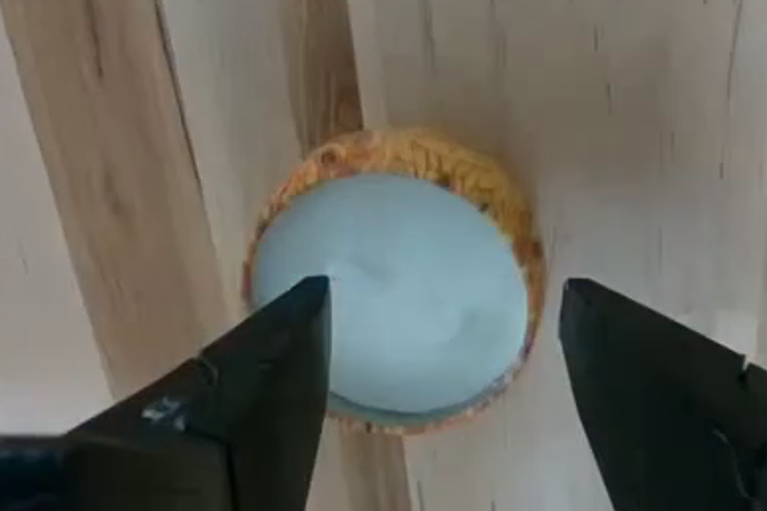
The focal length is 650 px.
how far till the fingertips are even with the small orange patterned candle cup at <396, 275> approx. 1.2 cm
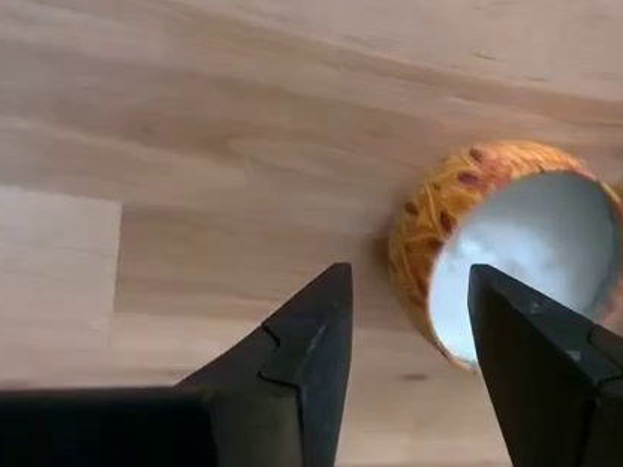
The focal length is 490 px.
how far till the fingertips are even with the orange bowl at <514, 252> approx. 2.6 cm
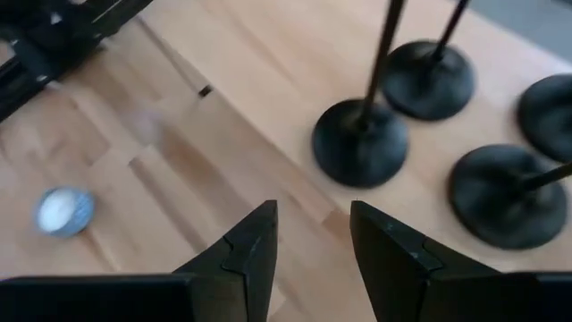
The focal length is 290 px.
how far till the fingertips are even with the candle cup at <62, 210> approx. 21.6 cm
